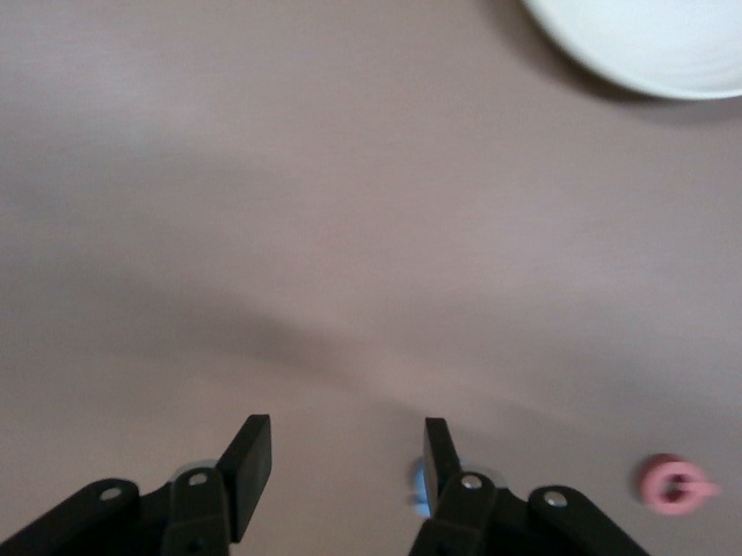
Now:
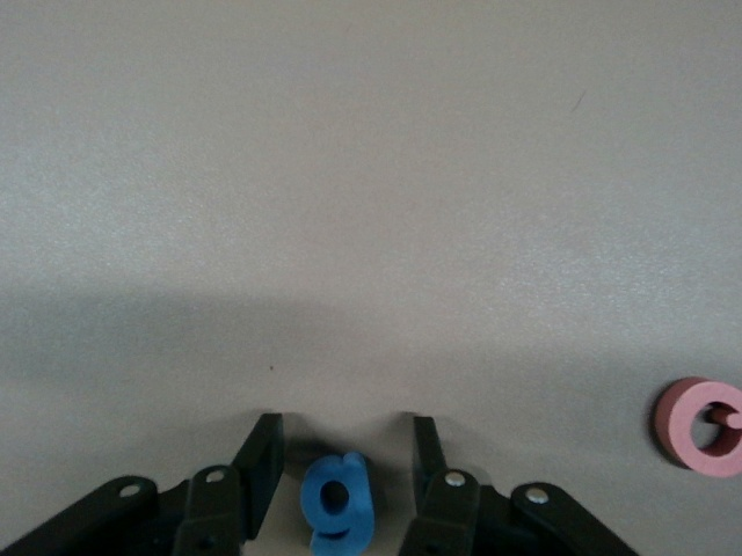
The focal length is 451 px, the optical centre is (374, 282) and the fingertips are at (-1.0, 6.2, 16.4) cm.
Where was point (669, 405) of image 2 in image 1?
[648, 471]
